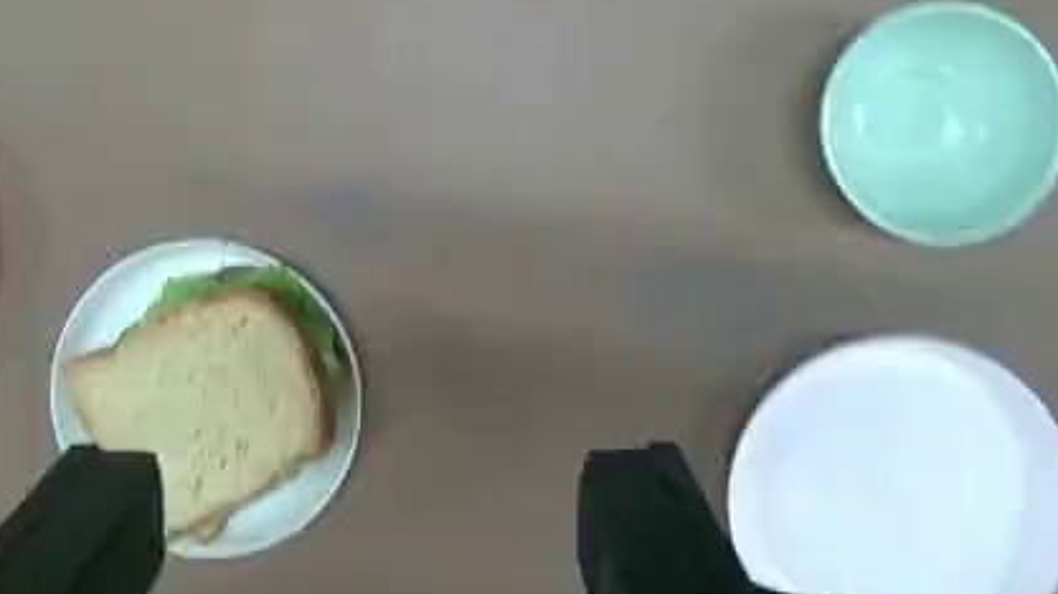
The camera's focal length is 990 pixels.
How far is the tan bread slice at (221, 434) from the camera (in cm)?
51.7
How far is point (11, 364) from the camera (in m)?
0.599
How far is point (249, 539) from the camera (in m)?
0.573
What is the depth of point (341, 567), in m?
0.582
